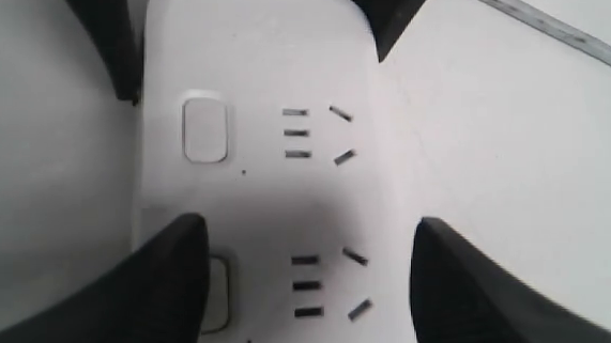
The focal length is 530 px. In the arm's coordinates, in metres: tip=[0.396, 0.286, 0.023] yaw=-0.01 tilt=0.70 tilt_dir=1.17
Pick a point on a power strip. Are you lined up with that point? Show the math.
Power strip: at (272, 51)
Going straight down, the gripper lands at: (286, 284)
Error right in the image ≈ -0.005 m
Error up in the image ≈ 0.067 m
Image right, in the arm's axes = (cos(yaw), sin(yaw)) = (cos(-0.01), sin(-0.01)) = (1.000, -0.010)
Image up, in the arm's axes = (-sin(yaw), cos(yaw)) = (0.010, 1.000)
Move = error right × image right + error up × image up = -0.005 × (1.000, -0.010) + 0.067 × (0.010, 1.000) = (-0.004, 0.067) m
Goal = tip + move = (0.396, 0.286) + (-0.004, 0.067) = (0.392, 0.353) m
Length of the move = √((-0.004)² + 0.067²) = 0.067 m
Lined up (within 0.02 m)? 0.067 ≥ 0.02, so no
